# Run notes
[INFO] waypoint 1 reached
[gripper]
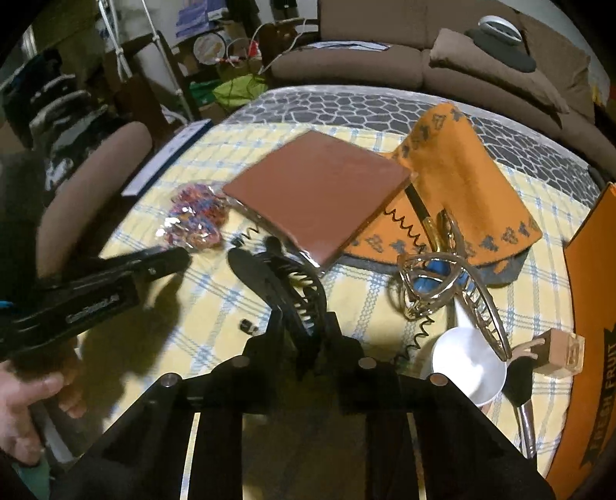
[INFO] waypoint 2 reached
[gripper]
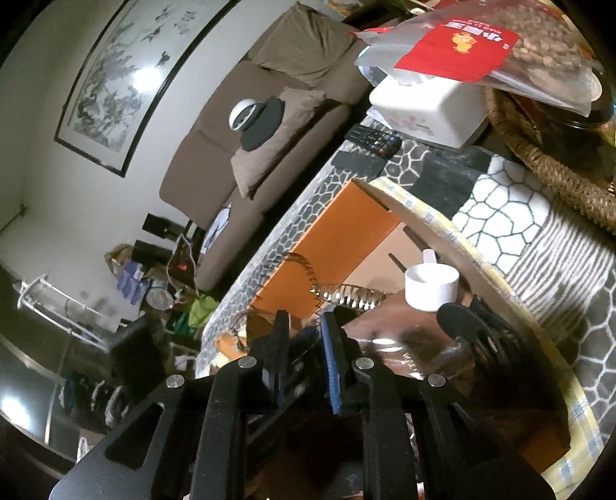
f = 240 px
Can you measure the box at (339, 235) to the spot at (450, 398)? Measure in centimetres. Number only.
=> 24.0
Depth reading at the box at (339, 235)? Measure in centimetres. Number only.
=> 28.5
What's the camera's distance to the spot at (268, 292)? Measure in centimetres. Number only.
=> 31.8
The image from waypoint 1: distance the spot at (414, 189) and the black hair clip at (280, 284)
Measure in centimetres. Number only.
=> 12.8
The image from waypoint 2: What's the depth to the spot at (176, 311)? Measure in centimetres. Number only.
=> 172.0
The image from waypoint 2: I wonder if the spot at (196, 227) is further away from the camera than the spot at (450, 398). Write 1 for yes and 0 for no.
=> 1
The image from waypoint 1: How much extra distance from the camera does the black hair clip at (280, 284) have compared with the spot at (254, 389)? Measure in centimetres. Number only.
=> 6.2
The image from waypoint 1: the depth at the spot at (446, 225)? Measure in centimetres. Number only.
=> 14.1
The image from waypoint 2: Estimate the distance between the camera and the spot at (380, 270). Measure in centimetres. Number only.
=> 28.3
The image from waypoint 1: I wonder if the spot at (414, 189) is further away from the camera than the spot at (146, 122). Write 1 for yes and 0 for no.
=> 0
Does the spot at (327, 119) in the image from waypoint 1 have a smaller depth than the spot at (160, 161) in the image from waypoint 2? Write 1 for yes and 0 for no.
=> 1
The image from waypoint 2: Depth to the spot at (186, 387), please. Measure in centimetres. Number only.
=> 6.6
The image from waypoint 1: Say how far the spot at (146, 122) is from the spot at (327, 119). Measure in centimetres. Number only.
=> 67.4
